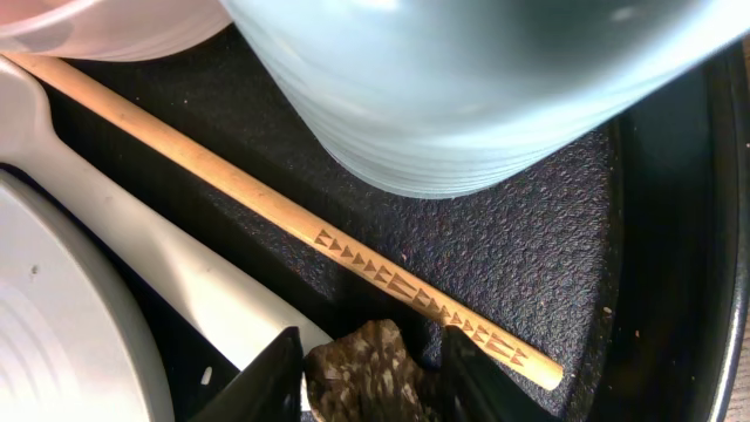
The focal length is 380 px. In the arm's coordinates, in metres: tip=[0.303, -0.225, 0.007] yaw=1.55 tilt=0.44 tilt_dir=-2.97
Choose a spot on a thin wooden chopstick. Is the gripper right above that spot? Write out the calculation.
Thin wooden chopstick: at (350, 253)
Where the gripper would land: (372, 346)
Offset right in the picture ≈ -0.007 m
Offset up in the picture ≈ 0.023 m
Picture right, in the arm's axes = (cos(yaw), sin(yaw)) = (cos(1.55), sin(1.55)) = (0.021, 1.000)
Picture up, in the arm's axes = (-sin(yaw), cos(yaw)) = (-1.000, 0.021)
Move = offset right × picture right + offset up × picture up = -0.007 × (0.021, 1.000) + 0.023 × (-1.000, 0.021) = (-0.023, -0.007) m
New position = tip + move = (0.303, -0.225) + (-0.023, -0.007) = (0.280, -0.232) m
Distance to move = √((-0.023)² + (-0.007)²) = 0.024 m
Lined up (within 0.02 m)? 0.024 ≥ 0.02, so no
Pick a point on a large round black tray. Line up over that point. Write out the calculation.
Large round black tray: at (551, 223)
Where the gripper would land: (372, 346)
Offset right in the picture ≈ 0.046 m
Offset up in the picture ≈ 0.031 m
Picture right, in the arm's axes = (cos(yaw), sin(yaw)) = (cos(1.55), sin(1.55)) = (0.021, 1.000)
Picture up, in the arm's axes = (-sin(yaw), cos(yaw)) = (-1.000, 0.021)
Move = offset right × picture right + offset up × picture up = 0.046 × (0.021, 1.000) + 0.031 × (-1.000, 0.021) = (-0.030, 0.047) m
New position = tip + move = (0.303, -0.225) + (-0.030, 0.047) = (0.273, -0.178) m
Distance to move = √((-0.030)² + 0.047²) = 0.056 m
Lined up to begin with (within 0.02 m)? 0.056 ≥ 0.02, so no
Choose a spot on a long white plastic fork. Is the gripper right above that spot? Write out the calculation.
Long white plastic fork: at (154, 270)
Where the gripper would land: (372, 346)
Offset right in the picture ≈ -0.062 m
Offset up in the picture ≈ 0.017 m
Picture right, in the arm's axes = (cos(yaw), sin(yaw)) = (cos(1.55), sin(1.55)) = (0.021, 1.000)
Picture up, in the arm's axes = (-sin(yaw), cos(yaw)) = (-1.000, 0.021)
Move = offset right × picture right + offset up × picture up = -0.062 × (0.021, 1.000) + 0.017 × (-1.000, 0.021) = (-0.018, -0.062) m
New position = tip + move = (0.303, -0.225) + (-0.018, -0.062) = (0.285, -0.287) m
Distance to move = √((-0.018)² + (-0.062)²) = 0.065 m
Lined up (within 0.02 m)? 0.065 ≥ 0.02, so no
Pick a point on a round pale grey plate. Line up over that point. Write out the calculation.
Round pale grey plate: at (59, 340)
Where the gripper would land: (372, 346)
Offset right in the picture ≈ -0.096 m
Offset up in the picture ≈ -0.006 m
Picture right, in the arm's axes = (cos(yaw), sin(yaw)) = (cos(1.55), sin(1.55)) = (0.021, 1.000)
Picture up, in the arm's axes = (-sin(yaw), cos(yaw)) = (-1.000, 0.021)
Move = offset right × picture right + offset up × picture up = -0.096 × (0.021, 1.000) + (-0.006) × (-1.000, 0.021) = (0.004, -0.096) m
New position = tip + move = (0.303, -0.225) + (0.004, -0.096) = (0.307, -0.321) m
Distance to move = √(0.004² + (-0.096)²) = 0.096 m
Lined up to begin with (within 0.02 m)? 0.096 ≥ 0.02, so no
